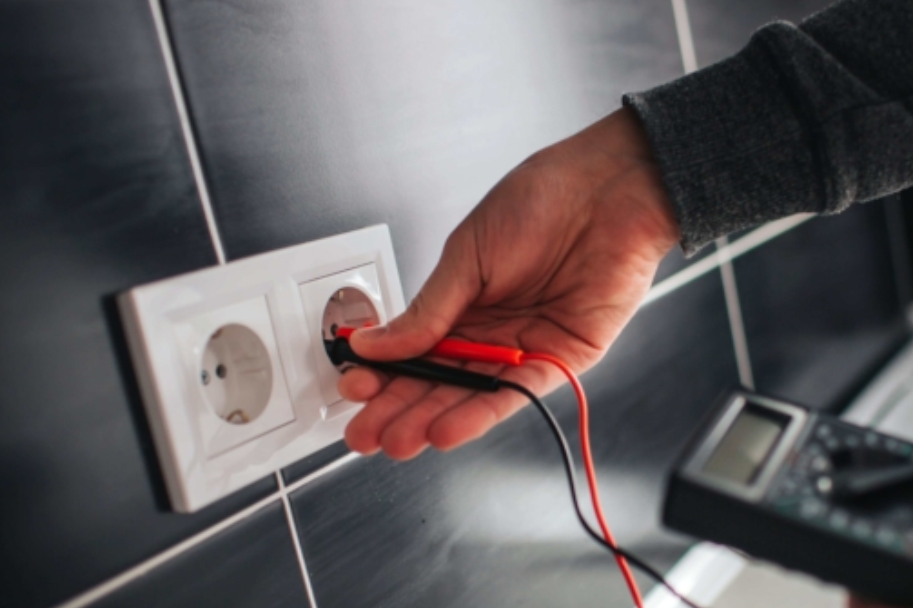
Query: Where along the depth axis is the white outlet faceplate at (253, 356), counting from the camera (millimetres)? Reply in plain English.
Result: It's 559 millimeters away.
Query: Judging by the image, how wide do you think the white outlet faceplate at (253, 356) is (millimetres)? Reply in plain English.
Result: Around 130 millimeters across.
